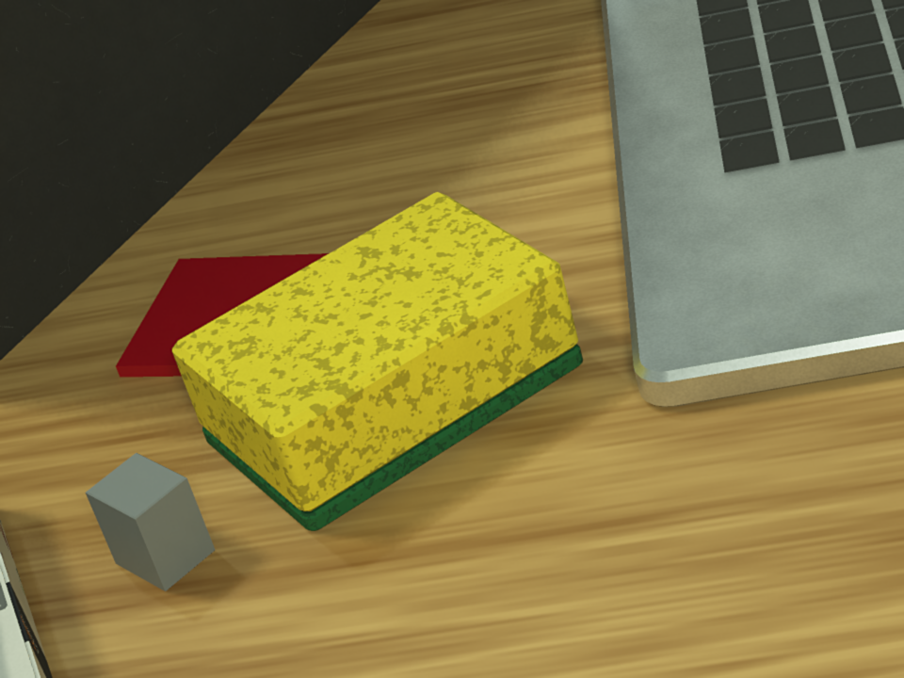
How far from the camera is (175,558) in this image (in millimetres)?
565

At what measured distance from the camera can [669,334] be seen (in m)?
0.584

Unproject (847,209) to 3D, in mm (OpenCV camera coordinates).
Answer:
(109, -36, 611)

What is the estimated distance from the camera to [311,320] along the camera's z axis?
58.6 cm

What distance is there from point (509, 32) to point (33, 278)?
192 millimetres

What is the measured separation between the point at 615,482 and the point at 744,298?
0.067 metres

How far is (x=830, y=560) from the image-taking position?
0.520 meters

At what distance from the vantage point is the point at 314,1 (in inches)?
30.35

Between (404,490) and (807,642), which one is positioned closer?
(807,642)

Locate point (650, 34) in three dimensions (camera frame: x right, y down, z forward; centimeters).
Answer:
(6.4, -9.8, 71.4)

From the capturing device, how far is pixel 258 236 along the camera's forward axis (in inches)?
27.28

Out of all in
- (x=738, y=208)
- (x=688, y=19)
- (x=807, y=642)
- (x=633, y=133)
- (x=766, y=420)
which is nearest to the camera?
(x=807, y=642)

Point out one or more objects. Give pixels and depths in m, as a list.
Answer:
- sponge [379, 357]: 0.566 m

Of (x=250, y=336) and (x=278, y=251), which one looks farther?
(x=278, y=251)

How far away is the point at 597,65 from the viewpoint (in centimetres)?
73.0

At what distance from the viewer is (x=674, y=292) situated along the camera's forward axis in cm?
59.8

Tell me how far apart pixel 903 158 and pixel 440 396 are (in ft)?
0.505

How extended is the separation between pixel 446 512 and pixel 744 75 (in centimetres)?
19.1
